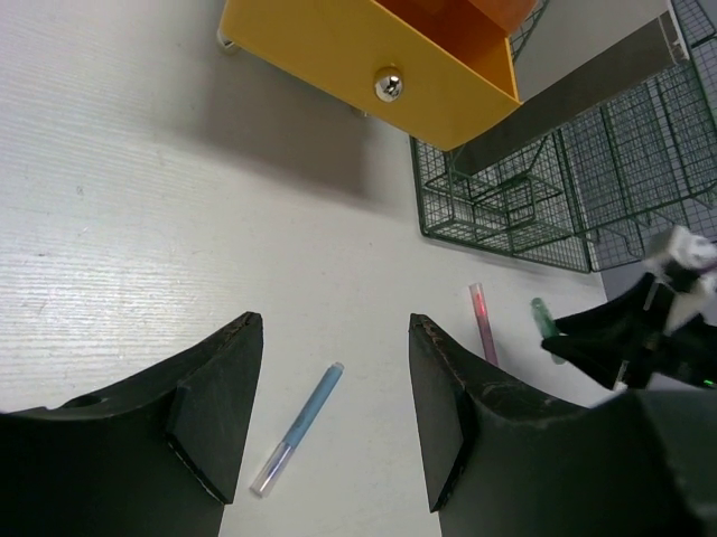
Q: Distance of the surface at (47, 342) from the lens?
A: It's roughly 10.5 in from the lens.
Q: distance from camera to the surface at (599, 41)?
A: I'd estimate 15.9 in.
Q: Out of the surface at (683, 110) and the surface at (524, 50), which is closer in?
A: The surface at (524, 50), it seems.
Q: I want to know how far the surface at (364, 285) is from the surface at (599, 41).
A: Close to 12.5 in.
Q: Need depth of the surface at (443, 24) from the camera.
A: 15.9 in, roughly.
